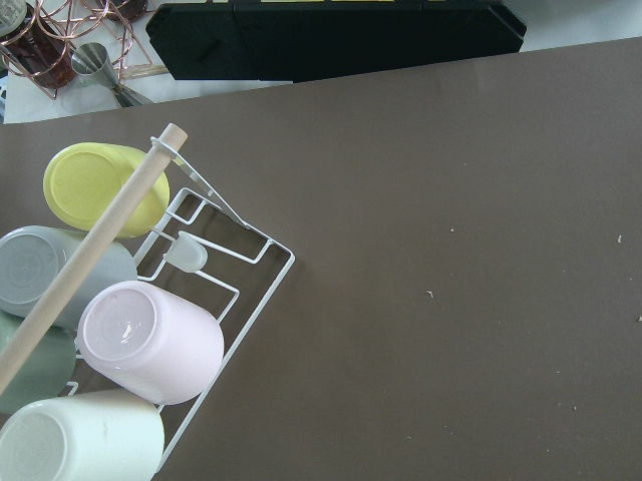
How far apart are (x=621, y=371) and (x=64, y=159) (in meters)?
0.456

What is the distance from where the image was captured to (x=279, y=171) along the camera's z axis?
0.464 metres

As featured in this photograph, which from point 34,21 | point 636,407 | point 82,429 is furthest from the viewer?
point 34,21

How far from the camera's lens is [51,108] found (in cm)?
61.5

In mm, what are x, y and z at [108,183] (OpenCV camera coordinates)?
(-138, -39, 303)

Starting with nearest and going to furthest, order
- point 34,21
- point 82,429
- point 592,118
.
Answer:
point 82,429
point 592,118
point 34,21

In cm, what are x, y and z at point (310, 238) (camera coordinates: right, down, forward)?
(-1.1, -0.4, 44.4)

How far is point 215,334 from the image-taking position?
0.336 meters

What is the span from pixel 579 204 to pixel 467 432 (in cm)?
22.8

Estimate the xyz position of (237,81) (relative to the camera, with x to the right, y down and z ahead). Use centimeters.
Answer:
(-10.4, -19.9, 57.4)

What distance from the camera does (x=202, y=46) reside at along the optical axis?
20.16 inches

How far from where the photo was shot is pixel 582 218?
0.425 meters

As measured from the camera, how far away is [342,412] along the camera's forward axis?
0.402 meters

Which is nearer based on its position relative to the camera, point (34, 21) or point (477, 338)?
point (477, 338)

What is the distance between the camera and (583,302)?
407 mm

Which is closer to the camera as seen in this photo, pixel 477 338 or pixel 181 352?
pixel 181 352

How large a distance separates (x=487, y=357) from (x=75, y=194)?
344mm

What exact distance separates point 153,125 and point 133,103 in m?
0.118

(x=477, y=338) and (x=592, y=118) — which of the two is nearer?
(x=477, y=338)

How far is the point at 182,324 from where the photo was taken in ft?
0.954

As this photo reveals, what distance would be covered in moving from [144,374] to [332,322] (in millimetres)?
184

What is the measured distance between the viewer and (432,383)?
15.81 inches

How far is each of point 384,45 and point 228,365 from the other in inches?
14.17
